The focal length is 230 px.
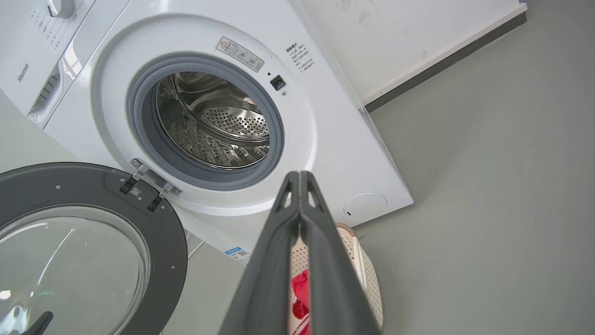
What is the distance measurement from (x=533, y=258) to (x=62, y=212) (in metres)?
0.917

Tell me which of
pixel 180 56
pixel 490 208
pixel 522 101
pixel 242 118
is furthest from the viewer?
pixel 242 118

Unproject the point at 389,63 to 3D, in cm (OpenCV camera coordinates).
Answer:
(39.0, -42.0, 93.9)

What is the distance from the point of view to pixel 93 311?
45.9 centimetres

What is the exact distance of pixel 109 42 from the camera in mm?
385

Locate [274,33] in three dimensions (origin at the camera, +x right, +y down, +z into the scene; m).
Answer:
(-0.033, -0.210, 0.363)

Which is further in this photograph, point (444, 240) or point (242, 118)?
point (242, 118)

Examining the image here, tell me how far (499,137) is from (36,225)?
107.8 cm

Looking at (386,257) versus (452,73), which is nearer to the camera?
(386,257)

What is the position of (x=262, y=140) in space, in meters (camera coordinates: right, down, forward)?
(-0.126, -0.099, 0.910)

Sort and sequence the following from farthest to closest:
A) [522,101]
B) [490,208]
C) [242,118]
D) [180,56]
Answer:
[242,118] > [522,101] > [490,208] > [180,56]

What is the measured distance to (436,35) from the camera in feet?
2.843

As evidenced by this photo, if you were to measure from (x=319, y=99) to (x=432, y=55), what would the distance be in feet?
2.531

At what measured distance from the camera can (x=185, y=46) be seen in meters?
0.396

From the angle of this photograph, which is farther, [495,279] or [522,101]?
[522,101]

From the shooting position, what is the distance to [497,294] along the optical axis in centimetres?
40.6

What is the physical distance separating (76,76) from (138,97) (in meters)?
0.108

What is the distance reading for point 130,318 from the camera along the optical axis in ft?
1.609

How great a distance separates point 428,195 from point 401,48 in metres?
0.616

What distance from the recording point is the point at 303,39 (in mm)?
367

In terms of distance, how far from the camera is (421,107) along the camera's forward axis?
0.880 m

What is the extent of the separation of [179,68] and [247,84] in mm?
126

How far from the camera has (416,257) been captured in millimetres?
541
